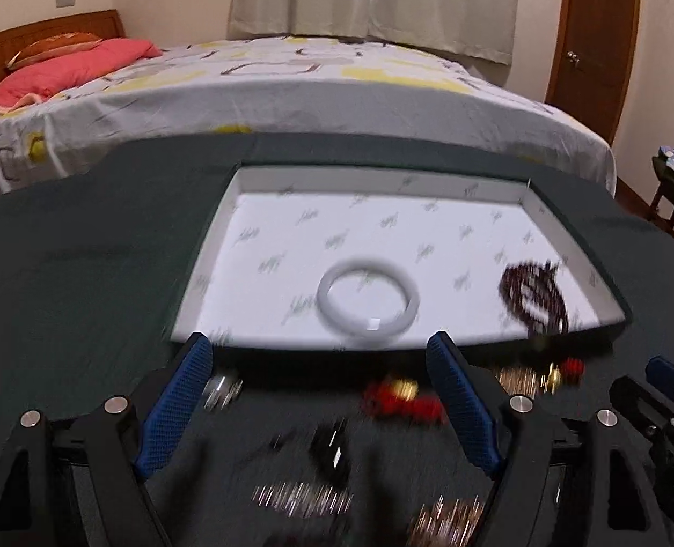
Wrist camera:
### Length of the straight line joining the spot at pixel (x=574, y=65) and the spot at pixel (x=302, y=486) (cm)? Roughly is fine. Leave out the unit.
263

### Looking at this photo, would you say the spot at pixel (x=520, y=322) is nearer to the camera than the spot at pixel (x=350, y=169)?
yes

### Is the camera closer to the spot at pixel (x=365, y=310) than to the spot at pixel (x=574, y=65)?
yes

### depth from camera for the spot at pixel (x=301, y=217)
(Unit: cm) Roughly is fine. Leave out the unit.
30

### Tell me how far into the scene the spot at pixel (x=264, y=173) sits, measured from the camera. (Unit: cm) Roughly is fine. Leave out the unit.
31

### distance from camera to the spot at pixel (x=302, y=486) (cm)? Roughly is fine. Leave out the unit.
14

